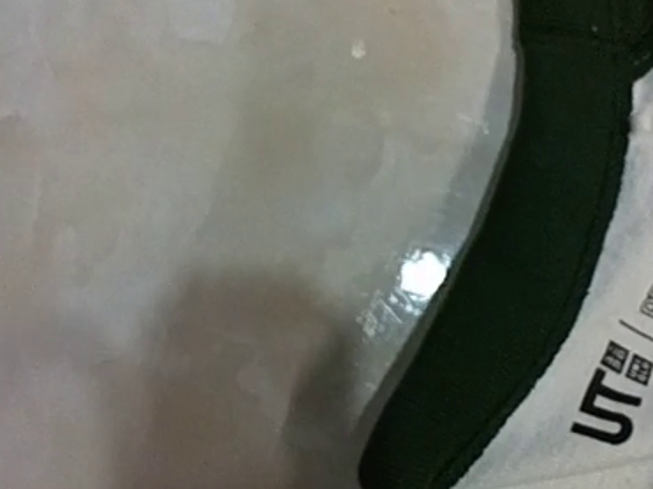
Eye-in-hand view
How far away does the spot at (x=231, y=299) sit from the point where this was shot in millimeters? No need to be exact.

The depth is 101 mm.

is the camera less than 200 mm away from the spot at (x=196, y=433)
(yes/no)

yes

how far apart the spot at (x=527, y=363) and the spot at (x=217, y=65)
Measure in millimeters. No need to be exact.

They're about 78 mm apart.

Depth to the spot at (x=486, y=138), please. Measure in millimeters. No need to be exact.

It's roughly 104 mm from the lens.

